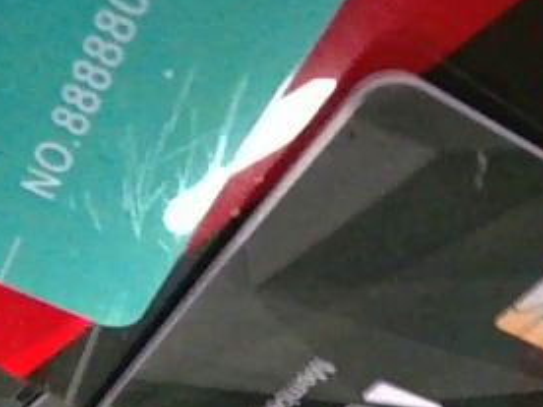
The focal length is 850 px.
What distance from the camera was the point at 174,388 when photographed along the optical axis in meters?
0.083

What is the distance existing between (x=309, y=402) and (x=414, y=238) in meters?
0.023

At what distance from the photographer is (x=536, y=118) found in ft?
0.196

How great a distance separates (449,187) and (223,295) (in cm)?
2.2

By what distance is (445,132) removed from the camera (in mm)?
60

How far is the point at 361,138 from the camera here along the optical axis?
0.061 meters

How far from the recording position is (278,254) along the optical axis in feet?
0.229

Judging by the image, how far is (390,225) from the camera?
66 millimetres

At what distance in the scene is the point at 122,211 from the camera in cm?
6.9

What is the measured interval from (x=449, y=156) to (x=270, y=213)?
0.015 meters

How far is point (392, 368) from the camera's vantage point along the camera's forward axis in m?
0.077

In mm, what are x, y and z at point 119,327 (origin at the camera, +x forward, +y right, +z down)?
(79, -13, 11)

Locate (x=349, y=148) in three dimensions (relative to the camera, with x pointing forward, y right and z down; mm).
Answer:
(62, 6, -4)

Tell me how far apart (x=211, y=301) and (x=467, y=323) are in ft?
0.073

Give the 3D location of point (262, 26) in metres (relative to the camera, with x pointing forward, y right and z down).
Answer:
(0.057, 0.000, -0.012)

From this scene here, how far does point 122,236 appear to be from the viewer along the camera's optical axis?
71 mm
